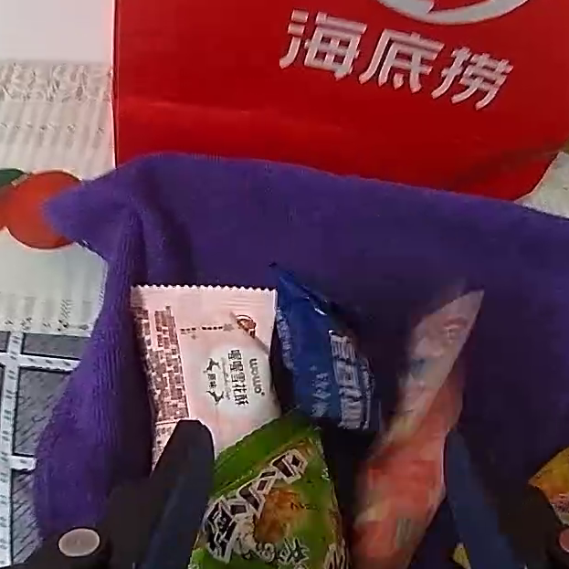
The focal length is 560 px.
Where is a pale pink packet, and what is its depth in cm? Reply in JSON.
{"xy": [206, 350], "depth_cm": 18.7}
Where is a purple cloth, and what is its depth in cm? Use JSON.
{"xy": [392, 258], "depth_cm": 24.8}
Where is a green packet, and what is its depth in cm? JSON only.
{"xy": [268, 523], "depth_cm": 15.3}
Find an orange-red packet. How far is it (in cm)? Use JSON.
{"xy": [412, 434], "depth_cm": 19.0}
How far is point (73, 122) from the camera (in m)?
0.267
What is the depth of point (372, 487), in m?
0.181
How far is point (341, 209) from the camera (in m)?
0.237
